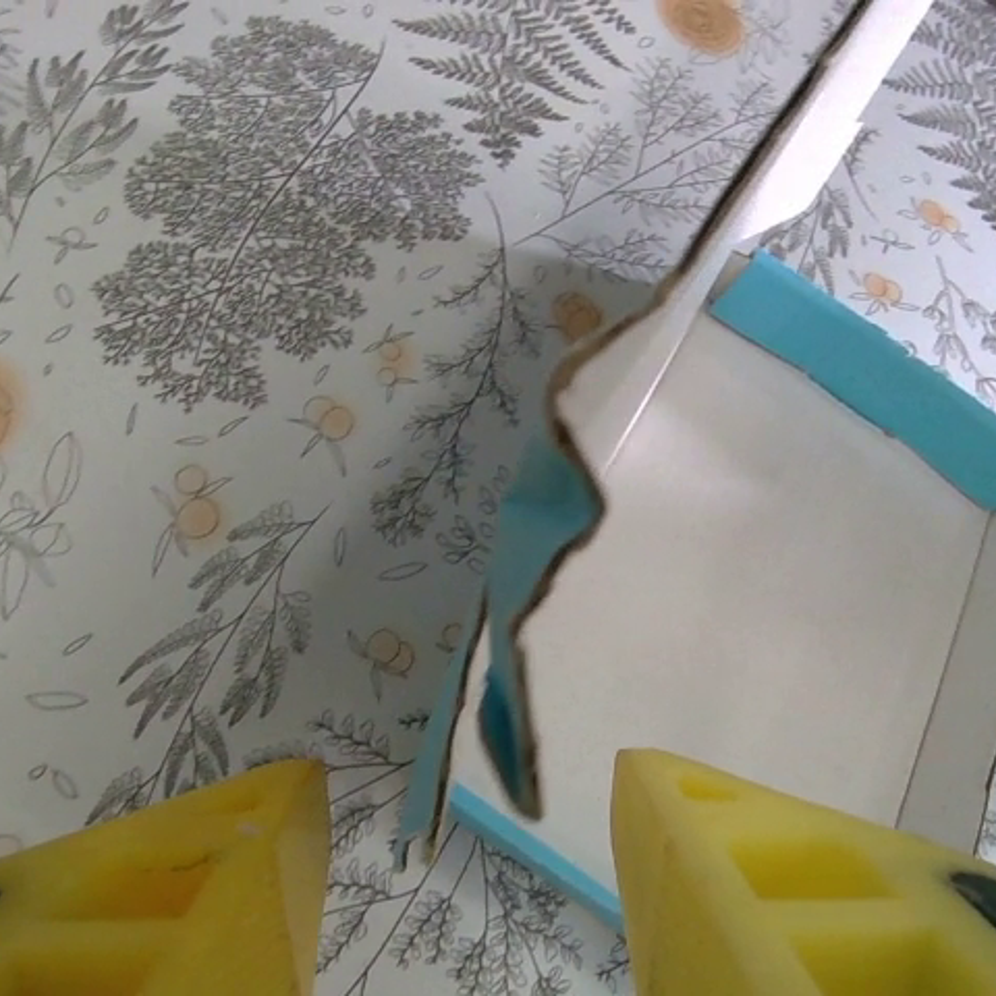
A person stands in front of the camera, facing it. Which of their hands, left or right, is farther from the floral cloth at (185, 299)? -> left
If a crop mistakenly cut the part of the floral cloth at (185, 299) out of the photo, which half was removed, left or right? -> left
